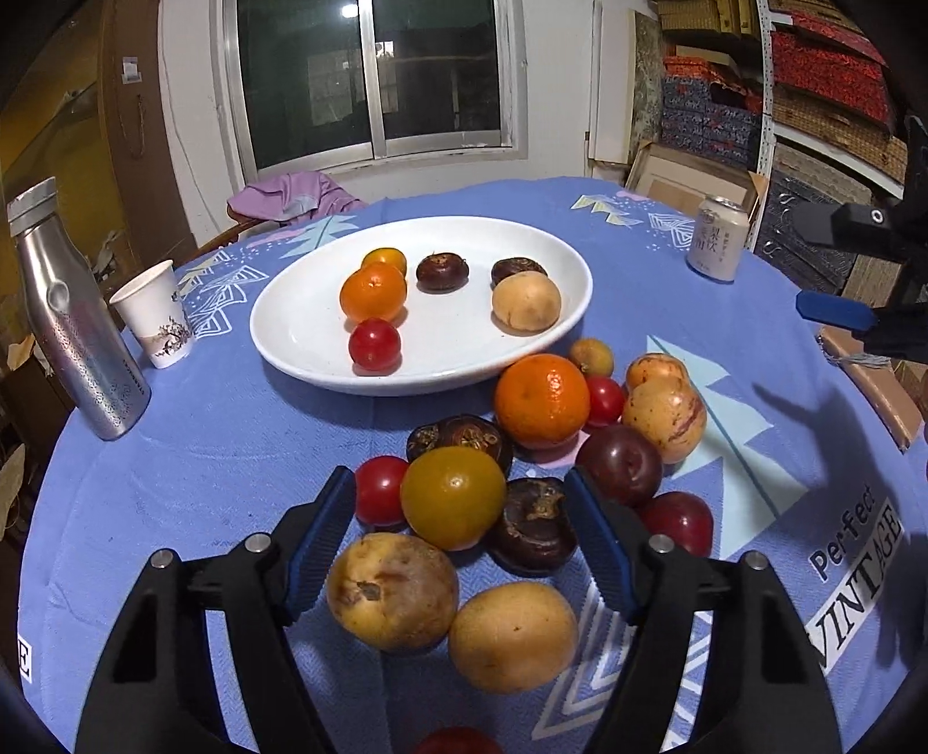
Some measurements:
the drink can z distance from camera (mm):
268
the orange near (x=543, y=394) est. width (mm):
44
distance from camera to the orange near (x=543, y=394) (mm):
153
